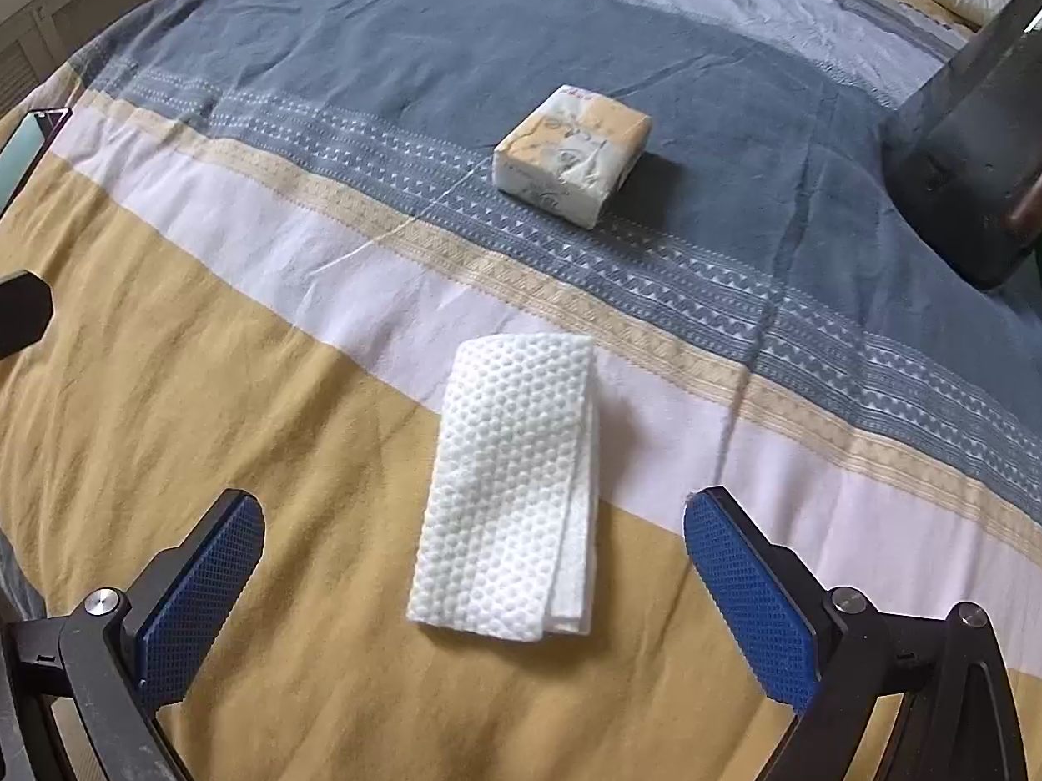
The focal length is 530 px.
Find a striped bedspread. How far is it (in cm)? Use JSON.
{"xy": [266, 409], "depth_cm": 19.2}
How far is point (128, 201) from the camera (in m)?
0.260
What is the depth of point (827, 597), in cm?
6.5
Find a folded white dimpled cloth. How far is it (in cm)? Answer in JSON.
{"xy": [512, 484], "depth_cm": 15.8}
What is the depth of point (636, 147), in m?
0.226
